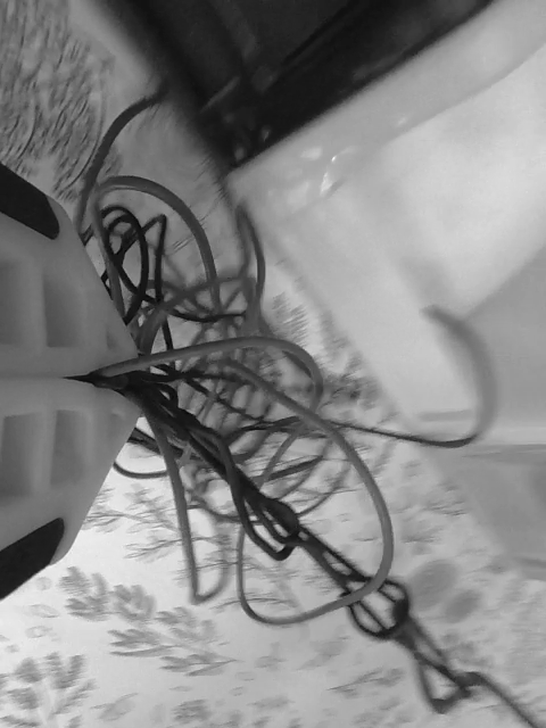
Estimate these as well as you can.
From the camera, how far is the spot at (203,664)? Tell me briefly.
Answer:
Maybe 22.2 centimetres.
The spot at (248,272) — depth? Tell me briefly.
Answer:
The spot at (248,272) sits about 15.6 centimetres away.
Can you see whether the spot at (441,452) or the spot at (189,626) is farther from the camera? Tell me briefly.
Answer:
The spot at (189,626) is the farther one.
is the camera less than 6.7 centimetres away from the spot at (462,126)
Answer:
No
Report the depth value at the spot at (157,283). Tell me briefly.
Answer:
Roughly 14.6 centimetres.
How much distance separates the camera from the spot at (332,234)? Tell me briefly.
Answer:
Roughly 11.8 centimetres from the viewpoint.
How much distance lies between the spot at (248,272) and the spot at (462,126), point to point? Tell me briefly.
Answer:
Best guess: 9.4 centimetres.
